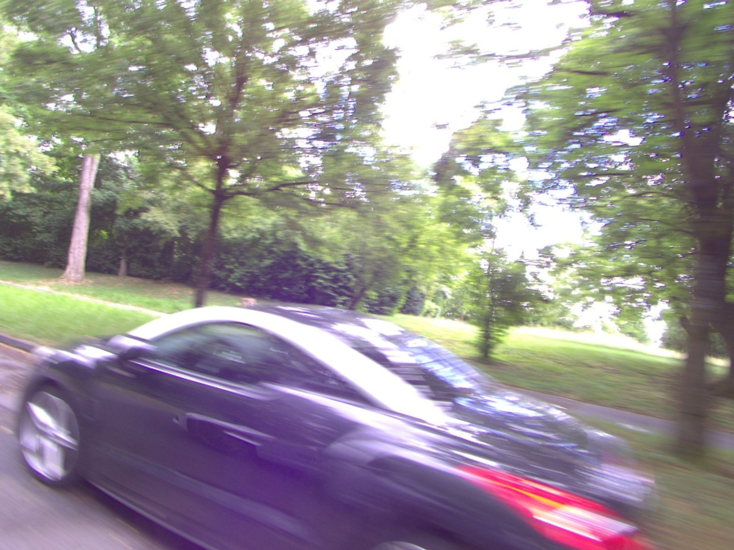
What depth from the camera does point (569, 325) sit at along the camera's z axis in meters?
46.1

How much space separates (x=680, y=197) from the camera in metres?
5.86

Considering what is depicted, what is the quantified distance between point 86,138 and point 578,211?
1357cm

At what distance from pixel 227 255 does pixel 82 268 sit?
6.77m

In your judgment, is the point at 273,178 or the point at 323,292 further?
the point at 323,292

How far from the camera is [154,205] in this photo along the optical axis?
2078cm

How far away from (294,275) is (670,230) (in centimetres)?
1271

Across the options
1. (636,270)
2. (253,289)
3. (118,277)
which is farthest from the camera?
(118,277)

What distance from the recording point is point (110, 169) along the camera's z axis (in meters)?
24.1

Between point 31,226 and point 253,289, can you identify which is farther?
point 31,226

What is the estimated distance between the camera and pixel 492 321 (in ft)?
41.0

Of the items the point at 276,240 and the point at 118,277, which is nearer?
the point at 276,240

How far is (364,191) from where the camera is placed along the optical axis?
26.3ft

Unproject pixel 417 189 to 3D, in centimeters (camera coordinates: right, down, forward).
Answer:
(86, -142, 788)

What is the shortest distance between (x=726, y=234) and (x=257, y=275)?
16.4m

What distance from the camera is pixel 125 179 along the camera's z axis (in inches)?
767

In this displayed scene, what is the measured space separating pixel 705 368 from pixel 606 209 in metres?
10.8

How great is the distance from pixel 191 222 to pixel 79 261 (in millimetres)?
5802

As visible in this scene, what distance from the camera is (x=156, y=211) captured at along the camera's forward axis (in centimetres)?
1805

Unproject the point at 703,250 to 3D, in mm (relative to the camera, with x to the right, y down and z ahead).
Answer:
(3474, -247, 4832)

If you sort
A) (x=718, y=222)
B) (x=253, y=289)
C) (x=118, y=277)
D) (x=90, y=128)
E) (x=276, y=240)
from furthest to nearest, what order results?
(x=118, y=277) → (x=253, y=289) → (x=276, y=240) → (x=90, y=128) → (x=718, y=222)

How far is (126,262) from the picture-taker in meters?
21.8

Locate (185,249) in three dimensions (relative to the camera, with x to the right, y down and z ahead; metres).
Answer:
(-8.45, -1.13, 20.69)
